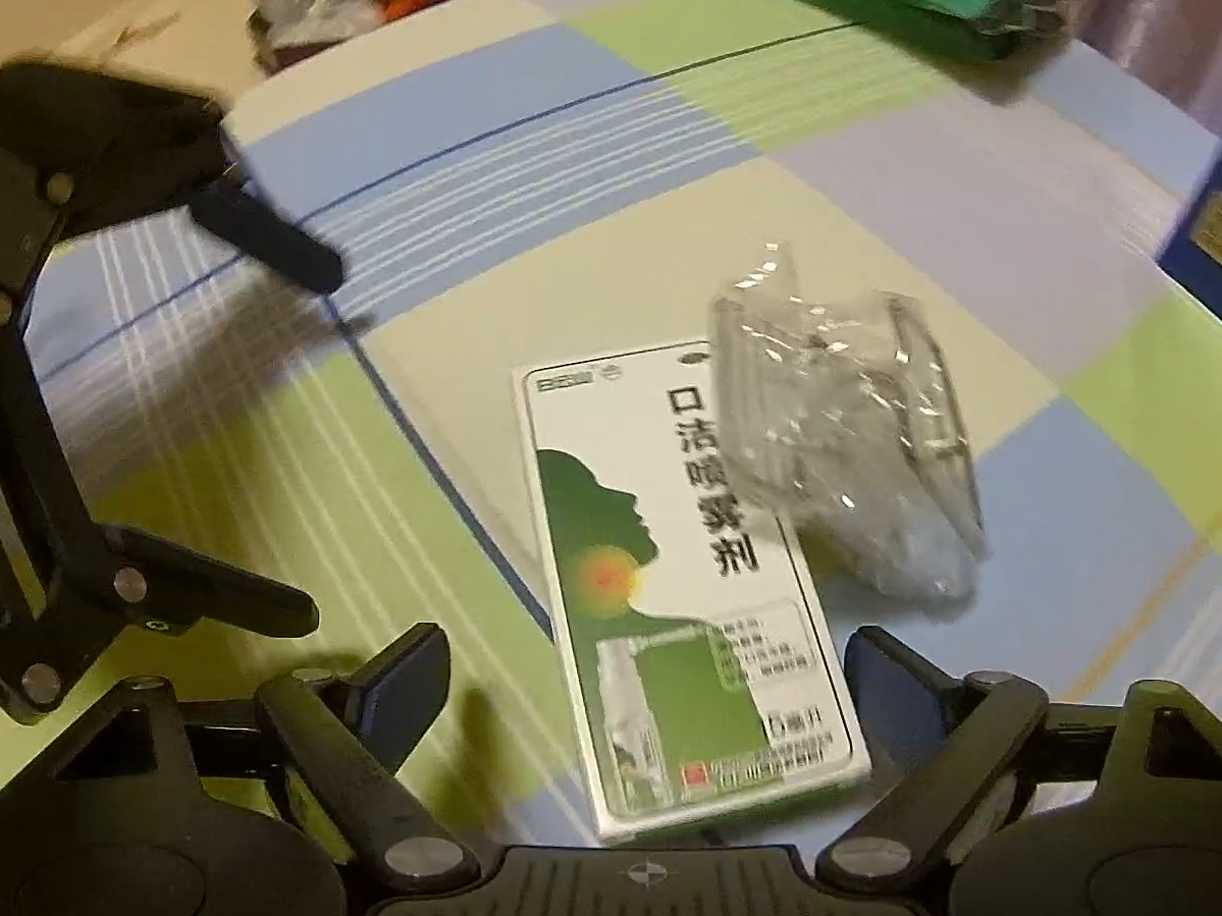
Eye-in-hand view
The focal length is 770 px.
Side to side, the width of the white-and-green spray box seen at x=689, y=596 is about 2.1 inches.
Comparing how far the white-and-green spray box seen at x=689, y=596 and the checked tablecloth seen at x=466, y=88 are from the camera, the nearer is the white-and-green spray box.
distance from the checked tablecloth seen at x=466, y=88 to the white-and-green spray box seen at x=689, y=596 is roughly 10.3 inches
